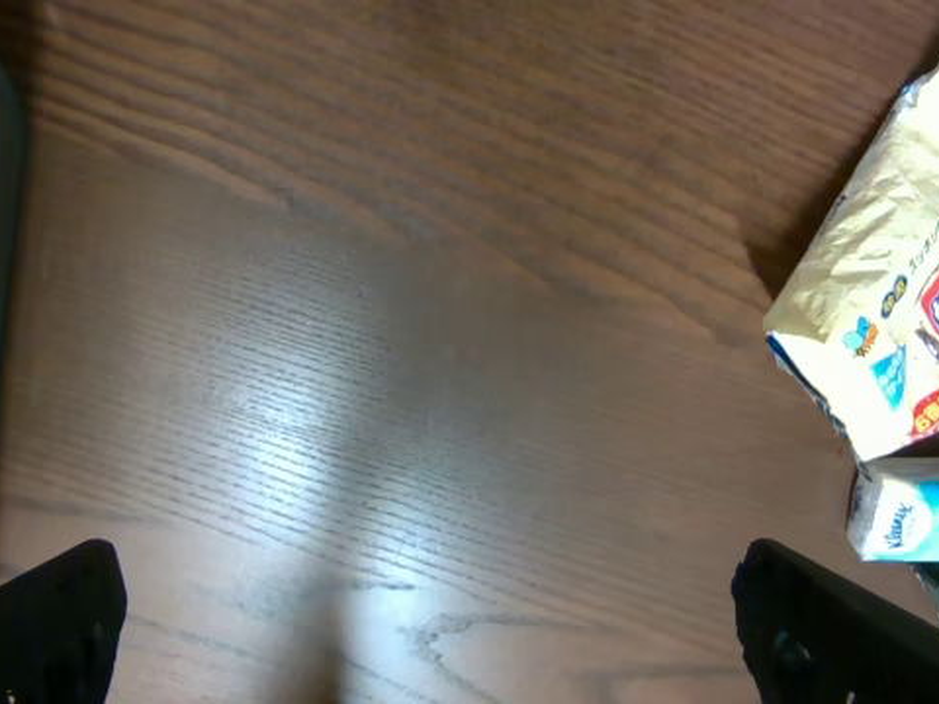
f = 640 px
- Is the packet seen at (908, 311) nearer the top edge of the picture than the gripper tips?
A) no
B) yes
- B) yes
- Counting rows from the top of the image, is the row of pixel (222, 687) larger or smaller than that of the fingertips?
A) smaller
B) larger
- B) larger
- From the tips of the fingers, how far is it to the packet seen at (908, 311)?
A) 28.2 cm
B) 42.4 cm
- A) 28.2 cm
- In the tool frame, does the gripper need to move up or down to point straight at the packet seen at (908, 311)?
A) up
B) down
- B) down
